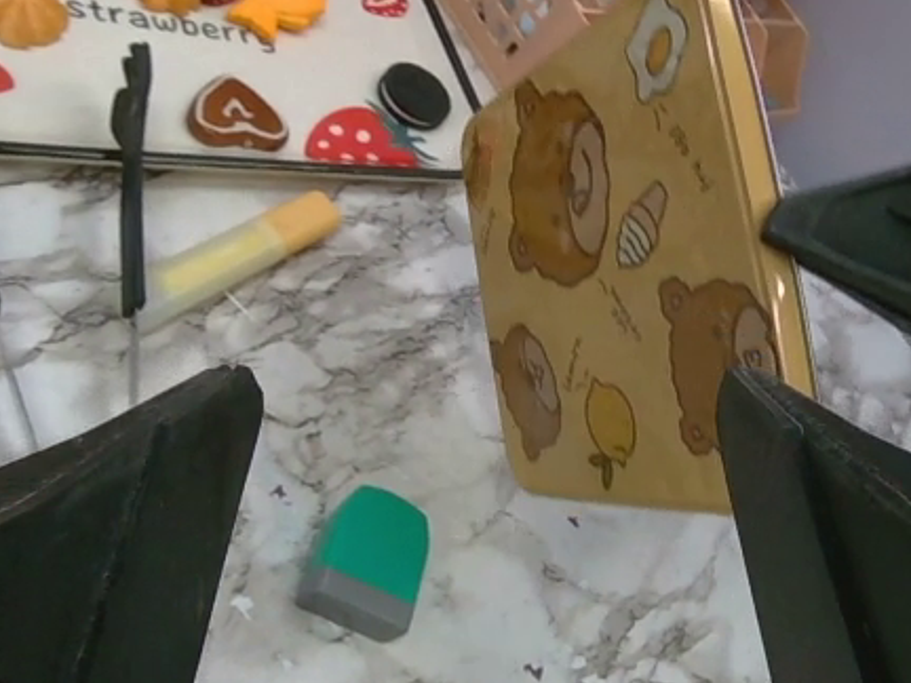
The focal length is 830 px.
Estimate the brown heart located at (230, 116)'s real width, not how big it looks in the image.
4.4 cm
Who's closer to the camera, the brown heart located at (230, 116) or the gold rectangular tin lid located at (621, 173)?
the gold rectangular tin lid
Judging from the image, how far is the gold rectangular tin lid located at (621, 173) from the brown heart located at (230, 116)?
22.1 cm
